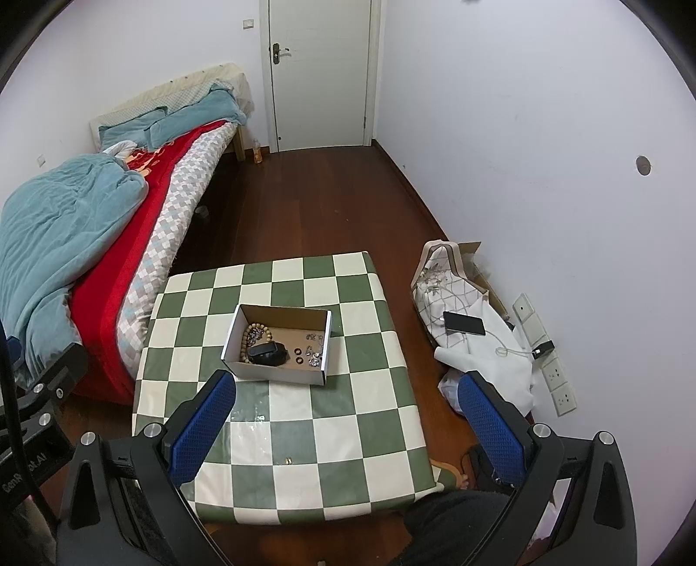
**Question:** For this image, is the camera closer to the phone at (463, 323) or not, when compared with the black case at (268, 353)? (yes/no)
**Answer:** no

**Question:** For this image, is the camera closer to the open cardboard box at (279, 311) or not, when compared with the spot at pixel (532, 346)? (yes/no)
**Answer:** yes

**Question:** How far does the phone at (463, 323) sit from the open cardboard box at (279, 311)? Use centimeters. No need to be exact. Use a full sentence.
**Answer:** The direct distance between the open cardboard box at (279, 311) and the phone at (463, 323) works out to 63 centimeters.

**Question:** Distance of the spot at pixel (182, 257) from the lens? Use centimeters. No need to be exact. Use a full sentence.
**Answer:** In this image, the depth of the spot at pixel (182, 257) is roughly 130 centimeters.

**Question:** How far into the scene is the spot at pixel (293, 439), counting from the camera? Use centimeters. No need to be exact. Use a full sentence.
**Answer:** Seen from the camera, the spot at pixel (293, 439) lies at a depth of 41 centimeters.

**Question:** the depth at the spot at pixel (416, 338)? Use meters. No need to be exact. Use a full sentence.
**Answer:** The estimated depth of the spot at pixel (416, 338) from the camera is 1.05 meters.

